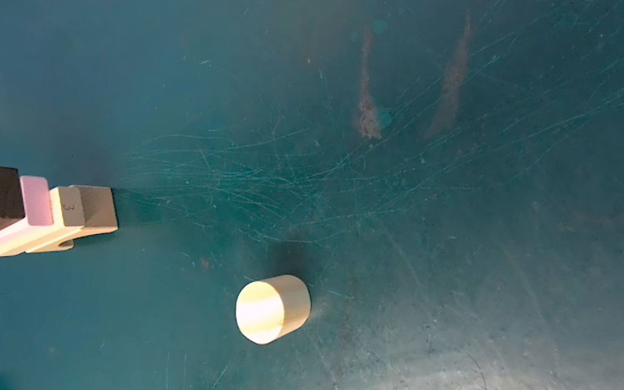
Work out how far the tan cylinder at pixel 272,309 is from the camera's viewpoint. 8.4 in
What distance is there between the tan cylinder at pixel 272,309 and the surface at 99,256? 6.7 in
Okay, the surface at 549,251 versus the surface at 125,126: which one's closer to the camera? the surface at 549,251
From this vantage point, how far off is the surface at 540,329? 7.2 in
